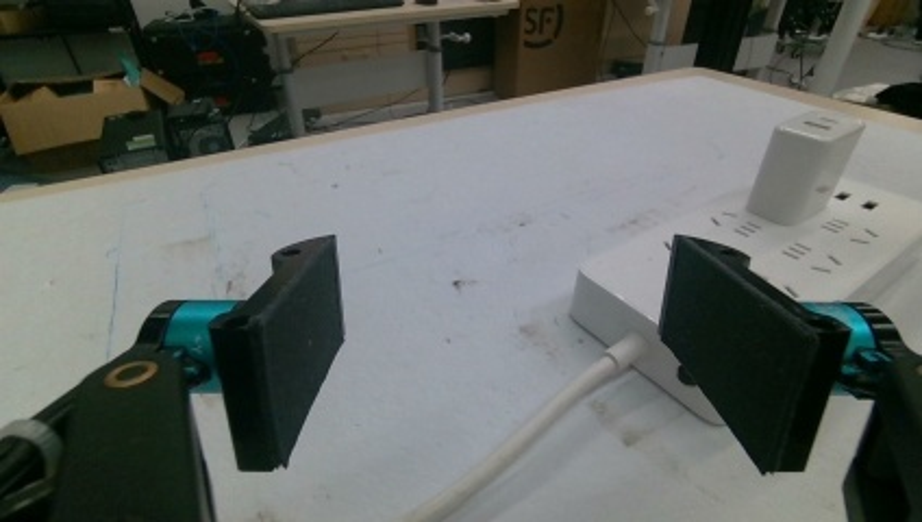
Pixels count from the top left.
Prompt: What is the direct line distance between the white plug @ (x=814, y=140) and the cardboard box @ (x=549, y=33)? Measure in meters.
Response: 2.67

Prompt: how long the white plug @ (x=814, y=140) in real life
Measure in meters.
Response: 0.06

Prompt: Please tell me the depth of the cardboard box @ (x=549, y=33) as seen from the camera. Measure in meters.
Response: 2.59

